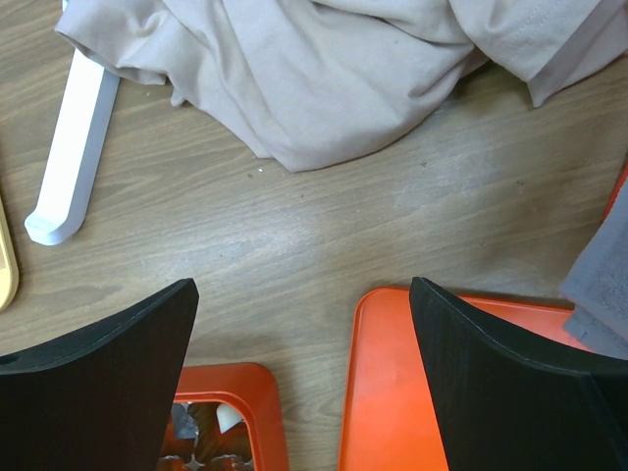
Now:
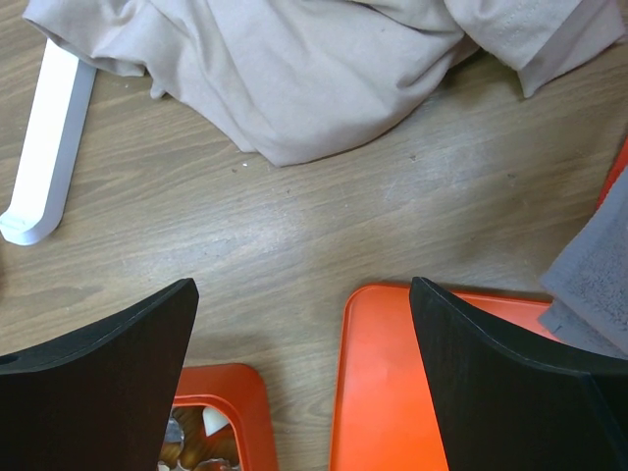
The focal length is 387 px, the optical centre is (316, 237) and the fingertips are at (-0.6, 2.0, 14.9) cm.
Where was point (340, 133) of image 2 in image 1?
[353, 141]
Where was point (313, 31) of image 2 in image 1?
[328, 43]
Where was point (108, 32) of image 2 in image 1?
[133, 44]
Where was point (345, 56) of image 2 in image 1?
[359, 67]
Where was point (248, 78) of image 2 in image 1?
[265, 87]
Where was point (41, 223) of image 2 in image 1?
[65, 224]
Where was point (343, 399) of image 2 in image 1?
[353, 399]
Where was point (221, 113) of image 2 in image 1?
[238, 120]
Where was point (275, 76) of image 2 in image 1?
[291, 85]
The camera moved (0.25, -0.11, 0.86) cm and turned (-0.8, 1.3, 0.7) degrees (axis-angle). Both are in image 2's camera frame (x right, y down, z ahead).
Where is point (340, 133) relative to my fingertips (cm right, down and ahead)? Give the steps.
In image 1: (353, 141)
Lens distortion: small
Without the rotation = (353, 141) rotated by (0.8, -1.3, -0.7) degrees = (343, 135)
Parallax in x = 343 - 340 = 3 px, too small to triangulate
Depth by eye ≈ 24.6 cm
Right of the camera = (x - centre x) * depth / focal length = (340 - 316) * 24.6 / 387 = 1.5 cm
Down from the camera = (y - centre y) * depth / focal length = (133 - 237) * 24.6 / 387 = -6.6 cm
Offset = (right, down, depth) - fingertips = (1.5, -6.6, 24.6) - (-0.6, 2.0, 14.9) = (2.1, -8.6, 9.7) cm
Between the fingers? no
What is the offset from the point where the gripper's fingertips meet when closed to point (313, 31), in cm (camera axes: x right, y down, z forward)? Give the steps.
In image 1: (328, 43)
Lens distortion: small
Without the rotation = (328, 43) rotated by (0.8, -1.3, -0.7) degrees = (317, 36)
Parallax in y = 36 - 31 = 5 px, too small to triangulate
Depth by eye ≈ 23.8 cm
Right of the camera = (x - centre x) * depth / focal length = (313 - 316) * 23.8 / 387 = -0.2 cm
Down from the camera = (y - centre y) * depth / focal length = (31 - 237) * 23.8 / 387 = -12.7 cm
Offset = (right, down, depth) - fingertips = (-0.2, -12.7, 23.8) - (-0.6, 2.0, 14.9) = (0.4, -14.7, 8.9) cm
Between the fingers? no
